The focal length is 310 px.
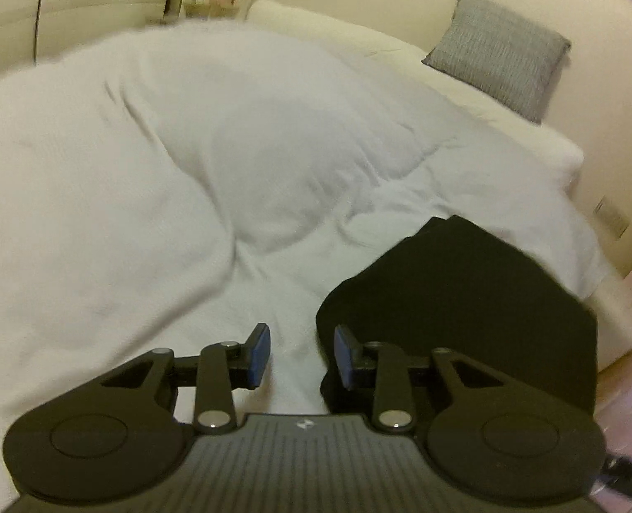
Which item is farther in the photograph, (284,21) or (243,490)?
(284,21)

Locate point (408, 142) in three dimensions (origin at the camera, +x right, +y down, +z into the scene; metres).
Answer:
(0.161, -0.196, 0.496)

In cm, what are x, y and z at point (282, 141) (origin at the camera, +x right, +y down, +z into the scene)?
(-3.6, -12.5, 32.1)

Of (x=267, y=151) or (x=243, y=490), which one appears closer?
(x=243, y=490)

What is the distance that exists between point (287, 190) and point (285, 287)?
106 mm

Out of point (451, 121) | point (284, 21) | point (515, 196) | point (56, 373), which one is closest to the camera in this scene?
point (56, 373)

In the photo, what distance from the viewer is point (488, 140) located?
635 millimetres

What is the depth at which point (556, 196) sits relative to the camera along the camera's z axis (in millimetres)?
568

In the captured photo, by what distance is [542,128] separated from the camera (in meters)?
0.729

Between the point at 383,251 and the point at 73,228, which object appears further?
the point at 383,251

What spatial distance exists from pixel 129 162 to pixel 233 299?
0.634 feet

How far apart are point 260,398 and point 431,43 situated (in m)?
1.219

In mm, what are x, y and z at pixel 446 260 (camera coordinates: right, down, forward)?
(95, 3, 213)

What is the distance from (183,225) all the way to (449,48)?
101.0cm

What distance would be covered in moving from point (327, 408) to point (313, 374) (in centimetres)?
2.7

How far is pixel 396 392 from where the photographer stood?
0.242 ft

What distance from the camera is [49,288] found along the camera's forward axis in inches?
6.22

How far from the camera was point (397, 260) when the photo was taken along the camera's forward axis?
0.207 m

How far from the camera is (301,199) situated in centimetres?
29.9

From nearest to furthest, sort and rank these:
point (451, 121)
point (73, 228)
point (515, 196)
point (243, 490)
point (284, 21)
point (243, 490), point (73, 228), point (515, 196), point (451, 121), point (284, 21)

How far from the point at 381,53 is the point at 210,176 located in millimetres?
923

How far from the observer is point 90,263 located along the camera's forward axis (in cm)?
18.5

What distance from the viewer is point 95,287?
0.176 meters
